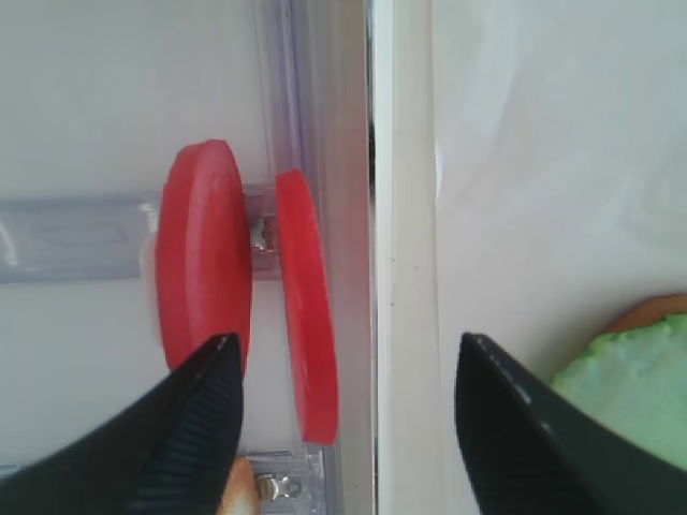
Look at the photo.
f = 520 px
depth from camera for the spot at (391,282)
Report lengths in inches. 8.5 in
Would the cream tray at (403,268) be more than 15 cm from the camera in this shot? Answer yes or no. yes
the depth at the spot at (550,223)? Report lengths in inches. 8.2 in
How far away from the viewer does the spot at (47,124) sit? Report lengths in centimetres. 19.1 cm
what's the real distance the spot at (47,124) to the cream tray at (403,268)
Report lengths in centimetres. 14.3 cm
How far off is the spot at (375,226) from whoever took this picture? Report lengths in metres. 0.206 m
